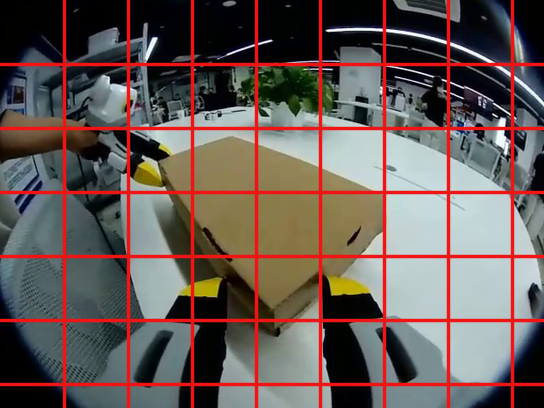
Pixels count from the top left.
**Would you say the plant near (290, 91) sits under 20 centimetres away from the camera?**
No

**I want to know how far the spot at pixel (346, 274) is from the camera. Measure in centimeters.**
19.6

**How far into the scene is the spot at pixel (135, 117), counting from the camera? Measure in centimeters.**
157.1

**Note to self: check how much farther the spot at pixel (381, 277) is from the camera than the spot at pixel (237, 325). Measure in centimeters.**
3.4

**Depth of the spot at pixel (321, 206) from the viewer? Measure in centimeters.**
14.6

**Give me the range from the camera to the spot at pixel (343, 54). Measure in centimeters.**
392.4

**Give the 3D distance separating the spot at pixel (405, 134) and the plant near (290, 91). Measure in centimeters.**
288.9

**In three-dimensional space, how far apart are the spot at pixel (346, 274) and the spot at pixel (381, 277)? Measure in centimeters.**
4.7

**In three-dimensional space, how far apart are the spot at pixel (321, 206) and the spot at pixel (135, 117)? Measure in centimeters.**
241.2

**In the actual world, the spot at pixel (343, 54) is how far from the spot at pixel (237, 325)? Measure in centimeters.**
637.7

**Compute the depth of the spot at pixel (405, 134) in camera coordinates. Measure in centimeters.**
234.6

